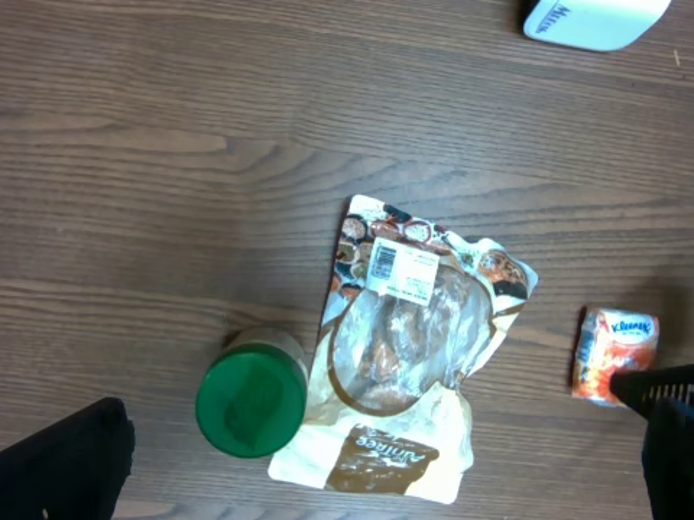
> If this photo were flipped left to right, which half would the white scanner appear in, left or right?
left
> A puck slides from the white scanner horizontally toward the right border of the image. Will it go over the image's central vertical line?
no
